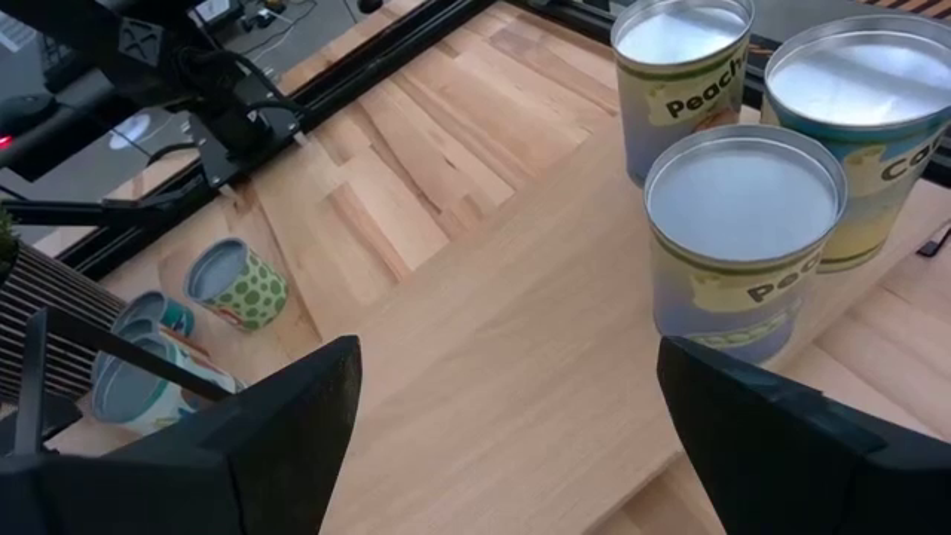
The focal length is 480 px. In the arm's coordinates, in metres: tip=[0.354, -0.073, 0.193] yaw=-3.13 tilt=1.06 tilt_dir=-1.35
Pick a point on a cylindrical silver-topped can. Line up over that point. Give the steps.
Cylindrical silver-topped can: at (678, 37)
Spot straight below the gripper: (610, 504)
Error right in the picture ≈ 0.081 m
Error up in the picture ≈ 0.190 m
Picture right, in the arm's axes = (cos(yaw), sin(yaw)) = (cos(-3.13), sin(-3.13)) = (-1.000, -0.012)
Picture up, in the arm's axes = (-sin(yaw), cos(yaw)) = (0.012, -1.000)
Move = error right × picture right + error up × picture up = 0.081 × (-1.000, -0.012) + 0.190 × (0.012, -1.000) = (-0.079, -0.191) m
Goal = tip + move = (0.354, -0.073) + (-0.079, -0.191) = (0.275, -0.264) m
Distance to move = √((-0.079)² + (-0.191)²) = 0.207 m
Lined up before moving (within 0.02 m)? 0.207 ≥ 0.02, so no
